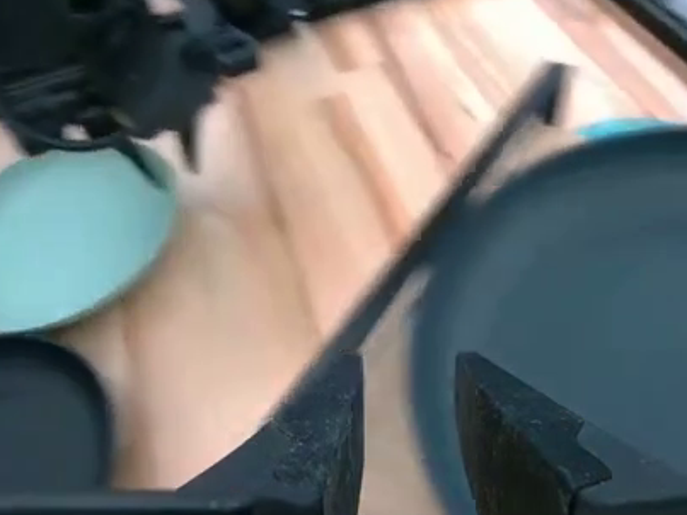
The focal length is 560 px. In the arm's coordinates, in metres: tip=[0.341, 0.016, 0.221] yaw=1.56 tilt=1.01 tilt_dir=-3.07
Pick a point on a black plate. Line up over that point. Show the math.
Black plate: at (675, 275)
Spot straight below the gripper: (430, 469)
Error right in the image ~ 0.089 m
Error up in the image ~ 0.065 m
Image right, in the arm's axes = (cos(yaw), sin(yaw)) = (cos(1.56), sin(1.56)) = (0.011, 1.000)
Image up, in the arm's axes = (-sin(yaw), cos(yaw)) = (-1.000, 0.011)
Move = error right * image right + error up * image up = 0.089 * (0.011, 1.000) + 0.065 * (-1.000, 0.011) = (-0.064, 0.090) m
Goal = tip + move = (0.341, 0.016) + (-0.064, 0.090) = (0.277, 0.106) m
Length of the move = sqrt((-0.064)**2 + 0.090**2) = 0.110 m
Lined up already (within 0.02 m)? 0.110 >= 0.02, so no
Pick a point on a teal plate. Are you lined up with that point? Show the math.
Teal plate: at (57, 234)
Spot straight below the gripper: (430, 469)
Error right in the image ~ -0.294 m
Error up in the image ~ 0.252 m
Image right, in the arm's axes = (cos(yaw), sin(yaw)) = (cos(1.56), sin(1.56)) = (0.011, 1.000)
Image up, in the arm's axes = (-sin(yaw), cos(yaw)) = (-1.000, 0.011)
Move = error right * image right + error up * image up = -0.294 * (0.011, 1.000) + 0.252 * (-1.000, 0.011) = (-0.255, -0.291) m
Goal = tip + move = (0.341, 0.016) + (-0.255, -0.291) = (0.086, -0.275) m
Length of the move = sqrt((-0.255)**2 + (-0.291)**2) = 0.387 m
Lined up (within 0.02 m)? 0.387 >= 0.02, so no
